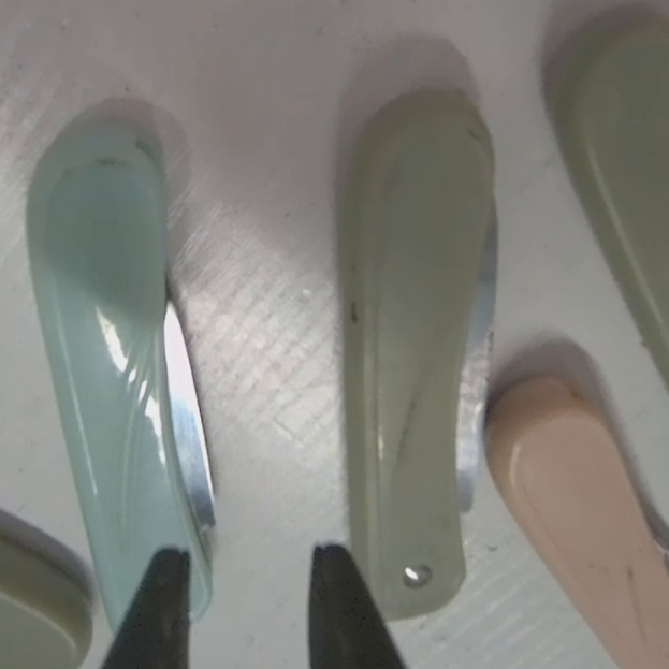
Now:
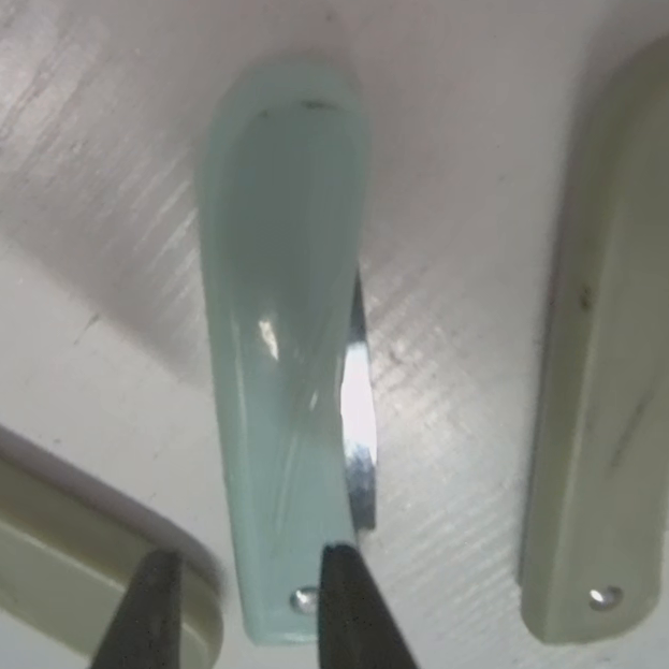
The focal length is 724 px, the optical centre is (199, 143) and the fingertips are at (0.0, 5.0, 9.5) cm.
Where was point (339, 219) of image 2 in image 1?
[144, 257]
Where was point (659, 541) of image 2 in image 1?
[458, 523]
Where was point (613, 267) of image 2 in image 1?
[371, 287]
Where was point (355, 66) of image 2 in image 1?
[154, 126]
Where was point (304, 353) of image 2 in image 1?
[134, 369]
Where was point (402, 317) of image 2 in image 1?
[220, 335]
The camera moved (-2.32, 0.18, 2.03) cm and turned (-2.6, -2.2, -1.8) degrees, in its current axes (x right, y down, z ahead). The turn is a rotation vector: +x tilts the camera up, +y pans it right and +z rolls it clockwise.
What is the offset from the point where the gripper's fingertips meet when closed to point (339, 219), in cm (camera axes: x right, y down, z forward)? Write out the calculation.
In image 1: (144, 257)
Lens distortion: small
Corrected for the turn = (144, 257) rotated by (2.6, 2.2, 1.8) degrees = (169, 222)
Disparity in x = 169 - 339 = -170 px
Pixels from centre = 169 - 199 = -30 px
Depth = (focal length * move right - pixels from centre * move ahead) / disparity = (724 * (-2.32) - (-30) * 2.03) / (-170) = (-1679.68 - (-60.9)) / (-170) = -1618.78 / (-170) = 9.5 cm
Right of the camera = (x - centre x) * depth / focal length = (339 - 199) * 9.5 / 724 = 1.8 cm
Down from the camera = (y - centre y) * depth / focal length = (219 - 143) * 9.5 / 724 = 1.0 cm
Offset = (right, down, depth) - fingertips = (1.8, 1.0, 9.5) - (0.0, 5.0, 9.5) = (1.8, -4.0, 0.0) cm
Between the fingers? no
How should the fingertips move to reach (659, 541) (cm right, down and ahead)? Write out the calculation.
In image 1: (458, 523)
Lens distortion: small
Corrected for the turn = (458, 523) rotated by (2.6, 2.2, 1.8) degrees = (472, 495)
Disparity in x = 472 - 659 = -187 px
Pixels from centre = 472 - 199 = 273 px
Depth = (focal length * move right - pixels from centre * move ahead) / disparity = (724 * (-2.32) - 273 * 2.03) / (-187) = (-1679.68 - 554.19) / (-187) = -2233.87 / (-187) = 11.9 cm
Right of the camera ~ 7.5 cm
Down from the camera ~ 6.1 cm
Offset = (right, down, depth) - fingertips = (7.5, 6.1, 11.9) - (0.0, 5.0, 9.5) = (7.5, 1.1, 2.4) cm
Between the fingers? no
